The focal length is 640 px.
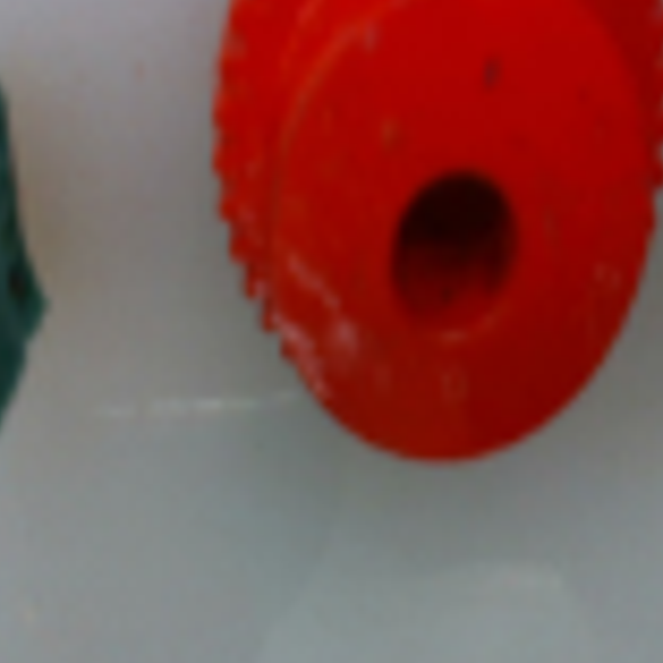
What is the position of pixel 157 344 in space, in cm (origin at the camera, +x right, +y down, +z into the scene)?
(-6.4, 0.5, 23.3)

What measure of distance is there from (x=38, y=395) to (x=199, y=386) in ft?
0.226

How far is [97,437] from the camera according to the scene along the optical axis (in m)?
0.246

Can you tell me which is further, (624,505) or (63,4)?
(624,505)

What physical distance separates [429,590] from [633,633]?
12.3 centimetres

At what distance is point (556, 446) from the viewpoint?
252 millimetres

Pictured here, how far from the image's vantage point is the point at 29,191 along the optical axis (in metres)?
0.217

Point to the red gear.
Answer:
(437, 233)

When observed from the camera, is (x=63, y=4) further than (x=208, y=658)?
No

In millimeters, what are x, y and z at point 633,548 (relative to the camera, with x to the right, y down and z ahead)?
(144, 103, 279)

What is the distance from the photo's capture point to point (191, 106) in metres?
0.206

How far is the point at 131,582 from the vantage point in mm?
268

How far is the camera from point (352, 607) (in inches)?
10.51

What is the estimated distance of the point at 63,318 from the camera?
23.2 centimetres

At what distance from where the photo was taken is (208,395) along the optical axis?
0.238m

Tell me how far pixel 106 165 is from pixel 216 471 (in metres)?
0.122

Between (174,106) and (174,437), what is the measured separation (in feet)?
0.404
